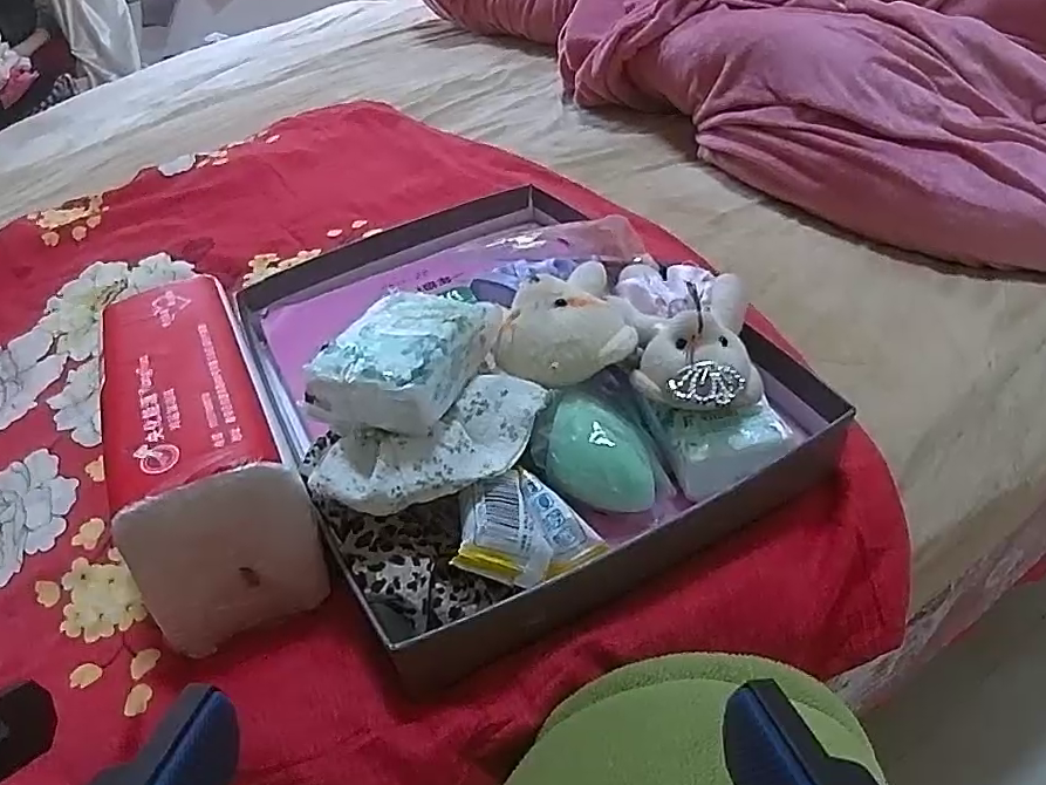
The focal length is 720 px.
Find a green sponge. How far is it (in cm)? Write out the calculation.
Location: (600, 450)
Edge pixels: (544, 413), (657, 496)
Span in the image = √((657 − 544)² + (496 − 413)²) = 140 px
True span ≈ 5.8 cm
Depth = focal length × true span / span in the image = 720 × 5.8 / 140 = 29.8 cm
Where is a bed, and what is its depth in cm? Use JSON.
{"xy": [904, 263], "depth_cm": 43.0}
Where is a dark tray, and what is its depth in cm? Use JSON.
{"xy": [592, 582], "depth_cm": 26.3}
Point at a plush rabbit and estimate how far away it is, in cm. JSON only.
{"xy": [699, 362], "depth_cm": 27.7}
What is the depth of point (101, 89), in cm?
138.4
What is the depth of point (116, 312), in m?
0.34
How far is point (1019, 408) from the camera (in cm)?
34.9
